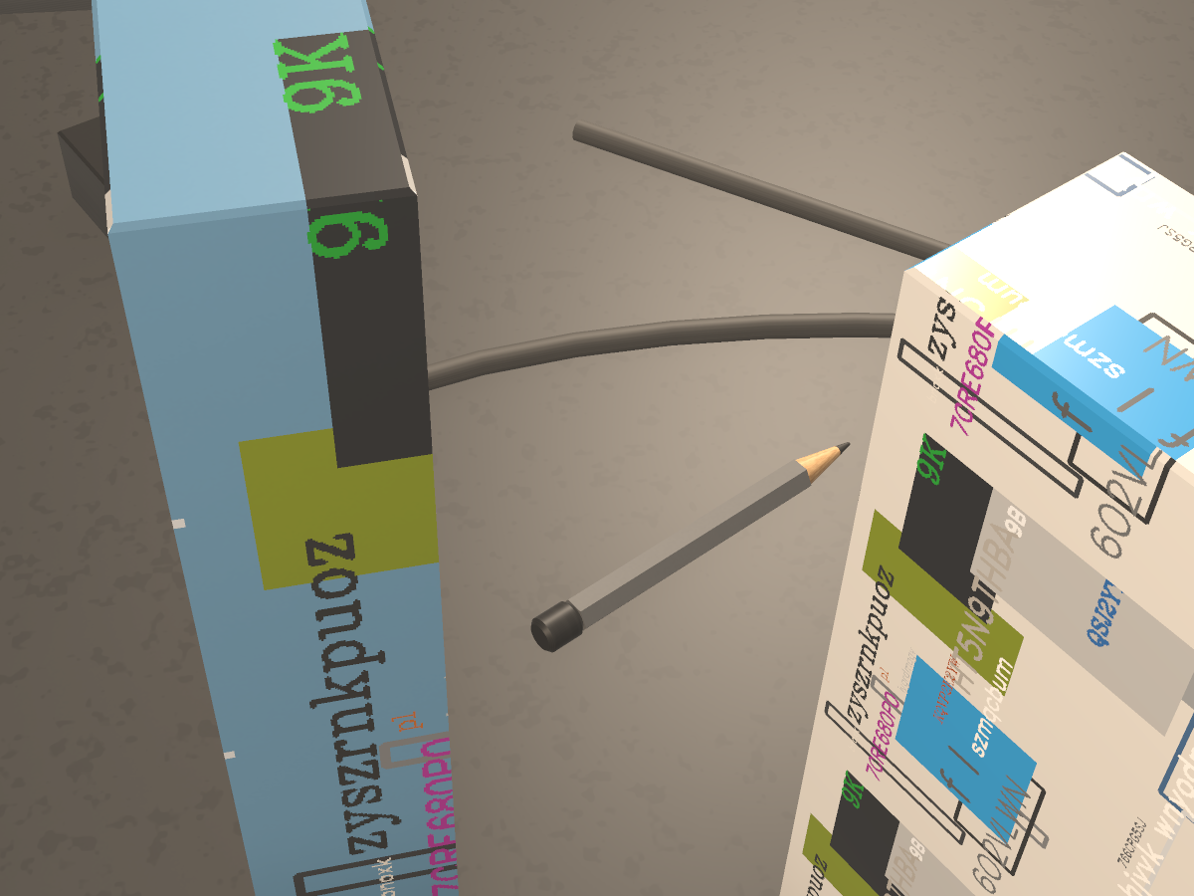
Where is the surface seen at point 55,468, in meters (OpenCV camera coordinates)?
(-0.128, 0.005, 0.416)

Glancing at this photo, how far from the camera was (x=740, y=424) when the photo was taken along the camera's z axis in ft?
1.418

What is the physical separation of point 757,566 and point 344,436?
176mm

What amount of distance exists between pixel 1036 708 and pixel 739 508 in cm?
16.8

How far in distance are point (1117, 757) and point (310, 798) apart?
140 millimetres

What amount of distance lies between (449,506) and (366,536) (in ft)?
0.502

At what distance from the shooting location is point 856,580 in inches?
10.26

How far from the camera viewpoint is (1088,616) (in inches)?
8.68

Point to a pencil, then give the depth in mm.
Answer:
[678,551], 393 mm

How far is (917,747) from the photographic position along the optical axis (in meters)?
0.267

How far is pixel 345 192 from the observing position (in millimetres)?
215

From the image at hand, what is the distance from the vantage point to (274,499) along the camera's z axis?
24.8 centimetres

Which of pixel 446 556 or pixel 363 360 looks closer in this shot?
pixel 363 360

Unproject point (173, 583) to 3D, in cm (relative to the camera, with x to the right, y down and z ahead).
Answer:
(-9.4, 3.0, 39.3)

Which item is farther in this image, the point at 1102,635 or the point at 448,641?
the point at 448,641

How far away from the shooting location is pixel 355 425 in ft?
0.792

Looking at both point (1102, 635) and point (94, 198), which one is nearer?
point (1102, 635)

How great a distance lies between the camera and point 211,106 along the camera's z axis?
22.6cm
